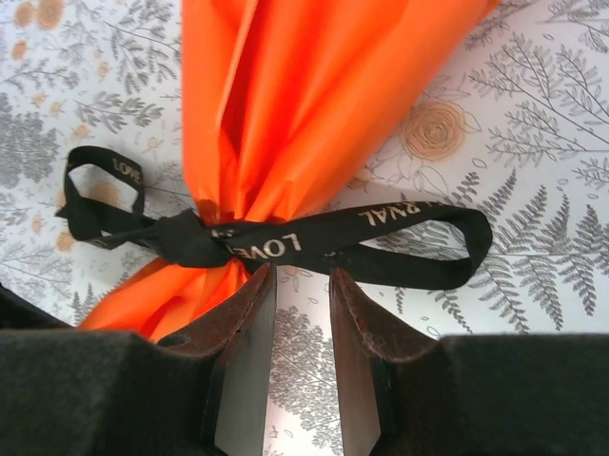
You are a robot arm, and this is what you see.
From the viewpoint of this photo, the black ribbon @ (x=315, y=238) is 21.3 centimetres away.
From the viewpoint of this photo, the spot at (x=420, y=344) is 7.4 centimetres away.
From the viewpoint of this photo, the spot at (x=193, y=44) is 22.8 centimetres away.
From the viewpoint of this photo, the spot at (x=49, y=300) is 35.9 centimetres away.
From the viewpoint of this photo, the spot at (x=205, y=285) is 22.4 centimetres away.
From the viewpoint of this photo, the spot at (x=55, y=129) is 37.1 centimetres away.
